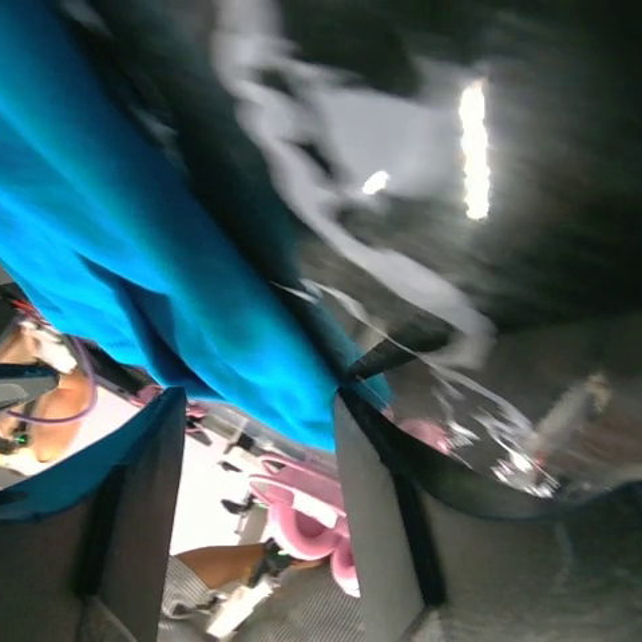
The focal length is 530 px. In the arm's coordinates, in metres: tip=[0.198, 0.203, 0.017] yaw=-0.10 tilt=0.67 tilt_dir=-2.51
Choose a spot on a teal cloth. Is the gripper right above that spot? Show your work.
Teal cloth: pixel (99, 201)
Where the gripper would land: (258, 394)
Offset right in the image: about -0.025 m
Offset up in the image: about 0.084 m
Image right, in the arm's axes = (cos(yaw), sin(yaw)) = (cos(-0.10), sin(-0.10)) = (0.995, -0.100)
Image up, in the arm's axes = (-sin(yaw), cos(yaw)) = (0.100, 0.995)
Move = offset right * image right + offset up * image up = -0.025 * (0.995, -0.100) + 0.084 * (0.100, 0.995) = (-0.016, 0.086) m
Target = tip + move = (0.198, 0.203) + (-0.016, 0.086) = (0.182, 0.289) m
Length of the move = sqrt((-0.016)^2 + 0.086^2) = 0.087 m
Lined up (within 0.02 m)? 0.087 >= 0.02, so no
